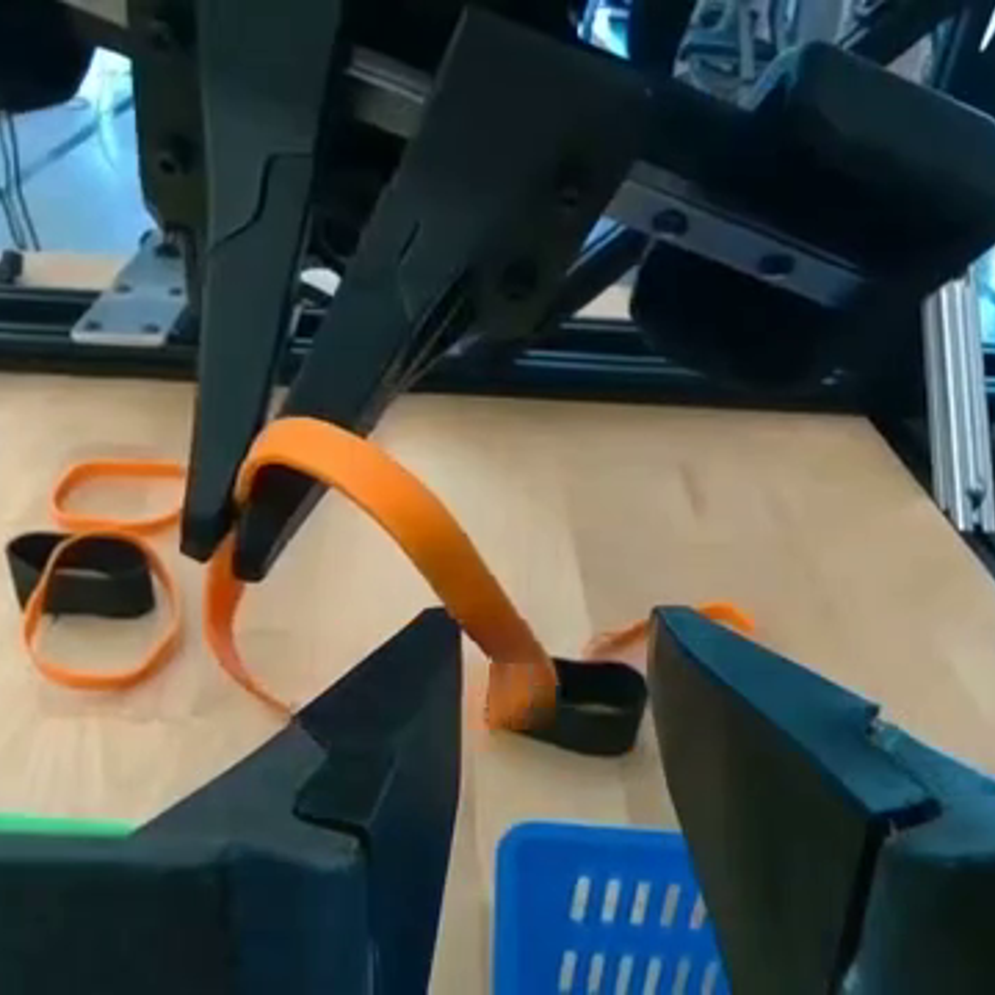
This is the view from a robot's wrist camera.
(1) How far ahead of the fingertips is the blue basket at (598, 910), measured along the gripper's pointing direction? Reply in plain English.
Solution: In the pointing direction, the distance still to close between the jaws and the blue basket at (598, 910) is 0.069 m.
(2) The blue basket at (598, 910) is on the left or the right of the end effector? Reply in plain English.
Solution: To grasp the blue basket at (598, 910), the jaws have to slide right.
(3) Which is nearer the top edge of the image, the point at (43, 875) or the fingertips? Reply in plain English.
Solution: The fingertips are nearer the top of the image than the point at (43, 875).
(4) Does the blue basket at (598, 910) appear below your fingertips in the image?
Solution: Yes.
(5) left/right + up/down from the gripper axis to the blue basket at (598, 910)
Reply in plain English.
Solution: The sideways and vertical offset from the gripper's axis to the blue basket at (598, 910) is 0.019 m to the right and 0.106 m down.
